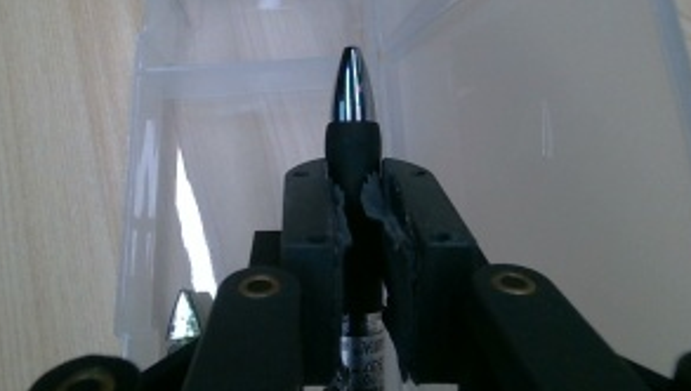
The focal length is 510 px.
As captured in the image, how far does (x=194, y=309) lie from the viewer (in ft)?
0.451

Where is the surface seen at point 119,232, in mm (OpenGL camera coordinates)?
(-69, -11, -153)

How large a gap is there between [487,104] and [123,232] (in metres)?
0.118

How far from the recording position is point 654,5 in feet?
0.548

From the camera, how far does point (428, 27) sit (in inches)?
6.55

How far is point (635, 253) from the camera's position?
0.151 metres

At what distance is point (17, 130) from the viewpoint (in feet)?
0.525

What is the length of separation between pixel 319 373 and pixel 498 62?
122 millimetres

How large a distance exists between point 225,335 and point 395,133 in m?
0.110

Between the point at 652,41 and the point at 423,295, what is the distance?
13.8cm

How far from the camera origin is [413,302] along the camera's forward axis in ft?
0.250

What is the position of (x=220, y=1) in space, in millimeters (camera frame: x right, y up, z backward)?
(-43, 67, -170)

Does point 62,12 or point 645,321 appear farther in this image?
point 62,12

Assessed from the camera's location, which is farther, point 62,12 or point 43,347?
point 62,12

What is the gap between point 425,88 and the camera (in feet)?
0.532

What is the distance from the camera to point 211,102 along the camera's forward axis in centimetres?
16.2

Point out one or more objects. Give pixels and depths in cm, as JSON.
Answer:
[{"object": "pen", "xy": [354, 104], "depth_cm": 9.6}]
